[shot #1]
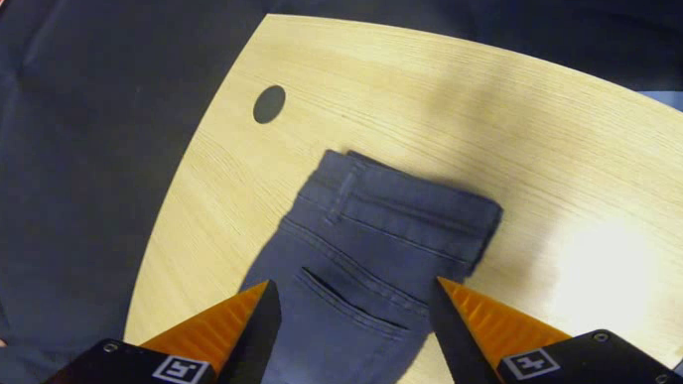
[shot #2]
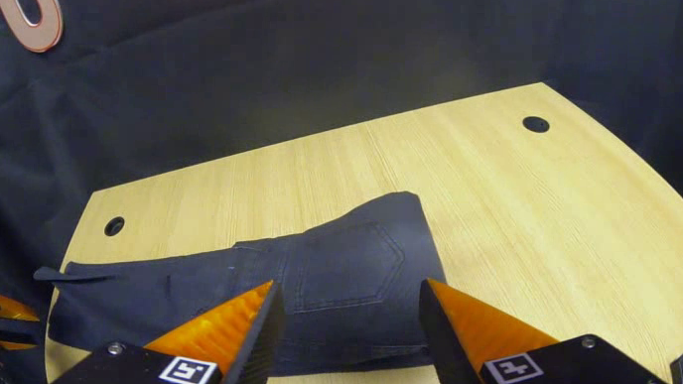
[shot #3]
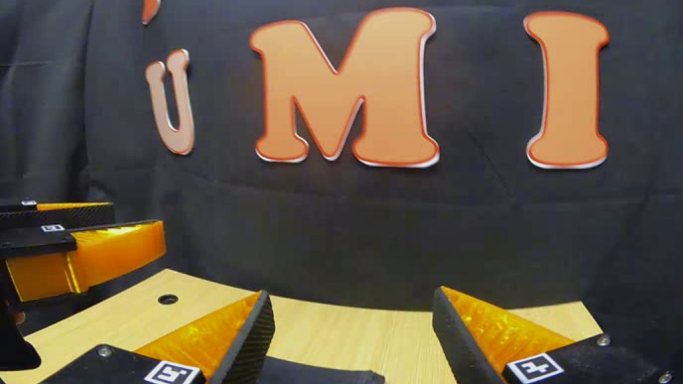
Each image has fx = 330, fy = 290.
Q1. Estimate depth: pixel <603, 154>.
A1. 44.1 centimetres from the camera.

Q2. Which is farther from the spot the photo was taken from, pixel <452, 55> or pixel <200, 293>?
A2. Pixel <200, 293>, I'd say.

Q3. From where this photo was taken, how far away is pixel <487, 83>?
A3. 47.0 centimetres, roughly.

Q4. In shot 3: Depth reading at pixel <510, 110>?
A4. The depth is 47.4 centimetres.

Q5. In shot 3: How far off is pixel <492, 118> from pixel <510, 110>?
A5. Best guess: 3.7 centimetres.

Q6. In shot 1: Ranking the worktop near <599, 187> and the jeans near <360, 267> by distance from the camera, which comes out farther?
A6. My answer is the jeans.

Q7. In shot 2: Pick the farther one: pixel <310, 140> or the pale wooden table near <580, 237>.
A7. That would be pixel <310, 140>.

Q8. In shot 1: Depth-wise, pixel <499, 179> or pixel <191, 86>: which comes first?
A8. Pixel <499, 179> is nearer.

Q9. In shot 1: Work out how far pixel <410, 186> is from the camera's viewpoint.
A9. That's 27.0 centimetres.

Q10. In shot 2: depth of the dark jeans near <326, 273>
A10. Looks like 33.7 centimetres.

